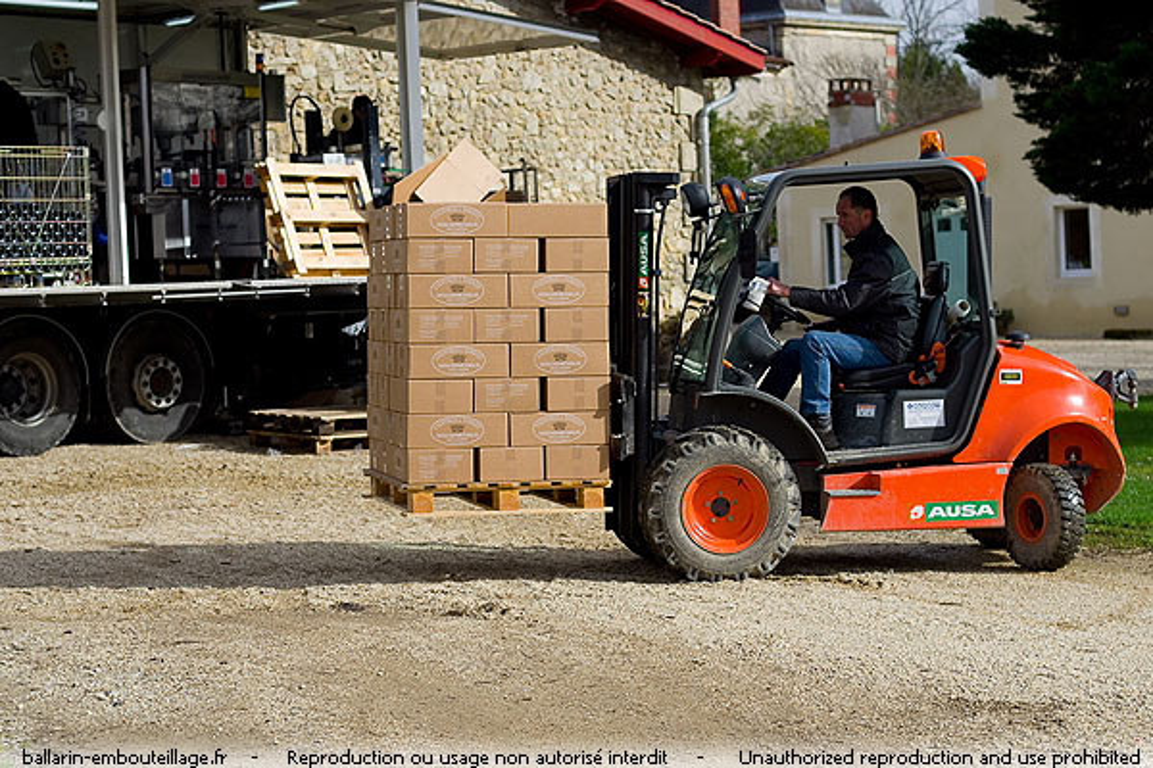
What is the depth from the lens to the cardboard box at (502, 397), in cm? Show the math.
Edge pixels: (473, 396), (540, 396)
Real size across the line of sight ≈ 32.0 cm
Apparent size = 540 - 473 = 67 px
Focal length ≈ 3170 px
Depth = focal length × real size / apparent size = 3170 × 32.0 / 67 = 1514.0 cm
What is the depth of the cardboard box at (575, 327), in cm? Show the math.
Edge pixels: (542, 325), (608, 325)
Real size across the line of sight ≈ 31.5 cm
Apparent size = 608 - 542 = 66 px
Depth = focal length × real size / apparent size = 3170 × 31.5 / 66 = 1513.0 cm
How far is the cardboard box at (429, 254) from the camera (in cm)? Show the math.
Edge pixels: (384, 256), (472, 256)
Real size across the line of sight ≈ 41.2 cm
Apparent size = 472 - 384 = 88 px
Depth = focal length × real size / apparent size = 3170 × 41.2 / 88 = 1484.1 cm
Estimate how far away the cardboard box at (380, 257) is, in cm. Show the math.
Edge pixels: (381, 241), (381, 273)
Real size across the line of sight ≈ 16.4 cm
Apparent size = 273 - 241 = 32 px
Depth = focal length × real size / apparent size = 3170 × 16.4 / 32 = 1624.6 cm
